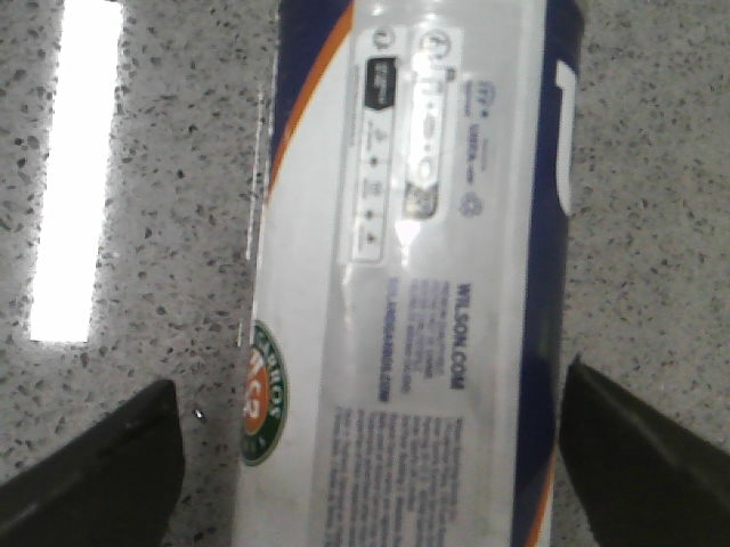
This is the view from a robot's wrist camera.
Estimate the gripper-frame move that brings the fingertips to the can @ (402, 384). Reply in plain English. Move the gripper 4 millimetres right, 23 millimetres up and 25 millimetres back.
